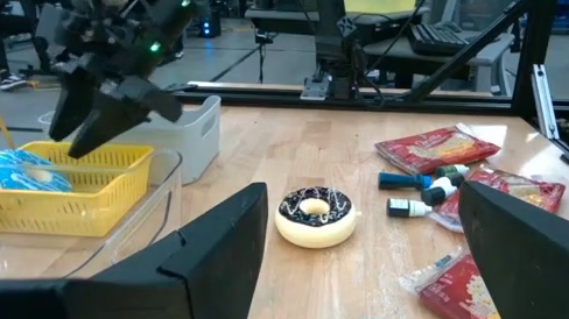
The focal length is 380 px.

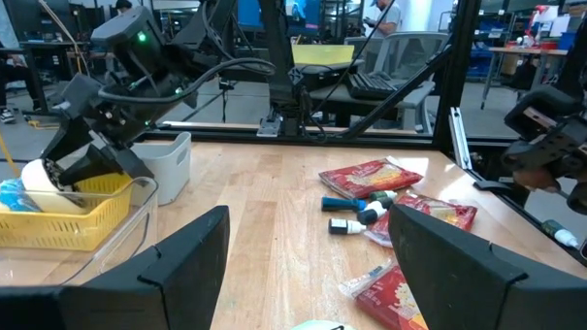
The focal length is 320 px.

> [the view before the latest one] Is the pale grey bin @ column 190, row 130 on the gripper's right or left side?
left
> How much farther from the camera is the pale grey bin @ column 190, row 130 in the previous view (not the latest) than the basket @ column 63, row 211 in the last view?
0.087 m
